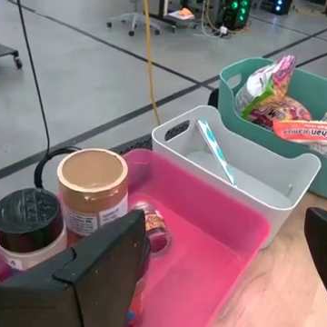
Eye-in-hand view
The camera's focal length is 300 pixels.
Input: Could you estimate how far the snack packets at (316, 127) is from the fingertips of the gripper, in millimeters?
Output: about 323 mm
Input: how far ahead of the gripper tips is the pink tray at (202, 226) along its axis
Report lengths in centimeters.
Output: about 21.6 cm
